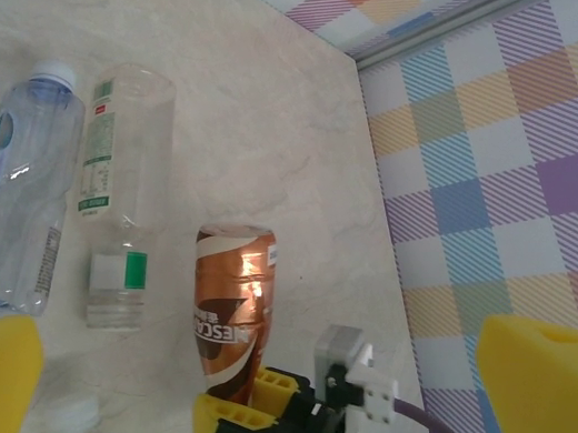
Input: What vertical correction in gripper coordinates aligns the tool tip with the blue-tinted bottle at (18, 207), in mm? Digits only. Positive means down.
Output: 63
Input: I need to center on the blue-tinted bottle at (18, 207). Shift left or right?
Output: left
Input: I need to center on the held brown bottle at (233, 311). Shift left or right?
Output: left
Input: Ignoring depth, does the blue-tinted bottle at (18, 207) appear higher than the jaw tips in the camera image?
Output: yes
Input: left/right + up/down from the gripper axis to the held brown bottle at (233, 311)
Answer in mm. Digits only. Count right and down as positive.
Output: (-14, 139)
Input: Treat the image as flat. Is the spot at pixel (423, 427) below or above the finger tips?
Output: below
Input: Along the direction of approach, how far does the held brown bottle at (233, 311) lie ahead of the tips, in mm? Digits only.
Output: 154
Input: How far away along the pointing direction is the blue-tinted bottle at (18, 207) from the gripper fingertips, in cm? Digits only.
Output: 16.3
